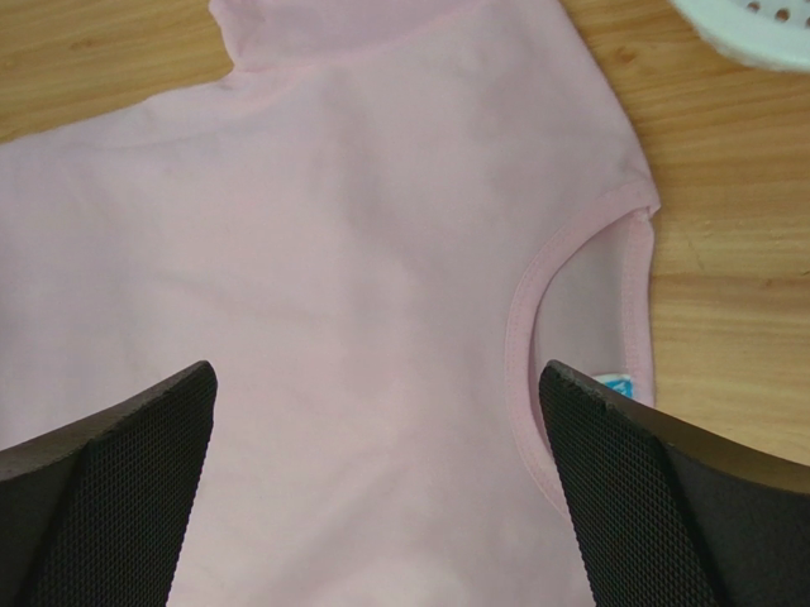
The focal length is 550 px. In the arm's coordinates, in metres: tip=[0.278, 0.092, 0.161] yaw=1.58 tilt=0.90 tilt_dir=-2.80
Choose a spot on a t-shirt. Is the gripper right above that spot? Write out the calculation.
T-shirt: pixel (267, 228)
Where the gripper would land: (496, 318)
Offset right in the picture ≈ -0.147 m
Offset up in the picture ≈ 0.053 m
Picture right, in the arm's axes = (cos(yaw), sin(yaw)) = (cos(1.58), sin(1.58)) = (-0.009, 1.000)
Picture up, in the arm's axes = (-sin(yaw), cos(yaw)) = (-1.000, -0.009)
Move = offset right · picture right + offset up · picture up = -0.147 · (-0.009, 1.000) + 0.053 · (-1.000, -0.009) = (-0.052, -0.147) m
New position = tip + move = (0.278, 0.092) + (-0.052, -0.147) = (0.226, -0.055) m
Distance to move = √((-0.052)² + (-0.147)²) = 0.156 m
Lined up (within 0.02 m)? 0.156 ≥ 0.02, so no
